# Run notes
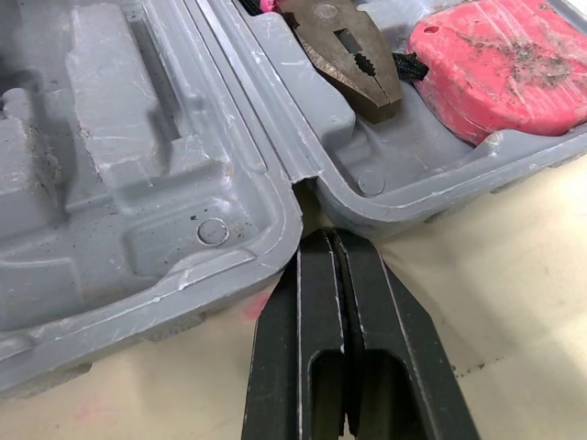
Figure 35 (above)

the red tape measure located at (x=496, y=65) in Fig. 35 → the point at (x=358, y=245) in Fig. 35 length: 71 mm
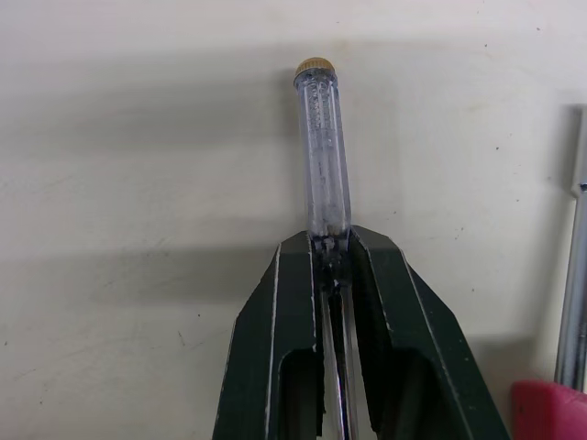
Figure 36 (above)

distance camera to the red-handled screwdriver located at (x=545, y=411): 80 mm
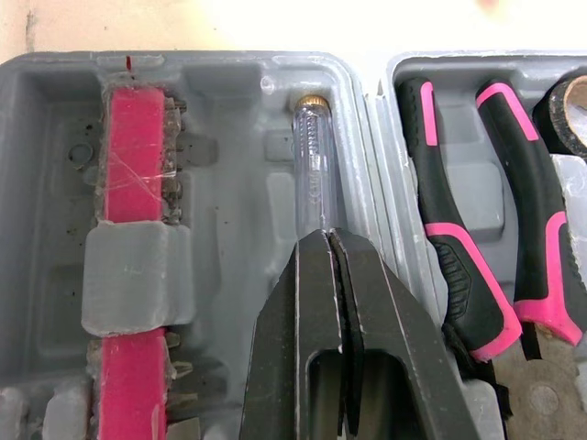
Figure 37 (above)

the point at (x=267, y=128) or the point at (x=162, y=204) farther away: The point at (x=267, y=128)
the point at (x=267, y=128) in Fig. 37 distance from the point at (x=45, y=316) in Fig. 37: 91 mm
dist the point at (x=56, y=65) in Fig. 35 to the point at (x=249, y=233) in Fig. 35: 91 mm
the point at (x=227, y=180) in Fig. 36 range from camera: 108 mm
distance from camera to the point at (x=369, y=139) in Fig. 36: 108 mm
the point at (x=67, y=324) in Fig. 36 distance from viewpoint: 103 mm
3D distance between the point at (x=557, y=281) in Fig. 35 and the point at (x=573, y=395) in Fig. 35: 31 mm
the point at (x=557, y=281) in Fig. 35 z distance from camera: 107 mm
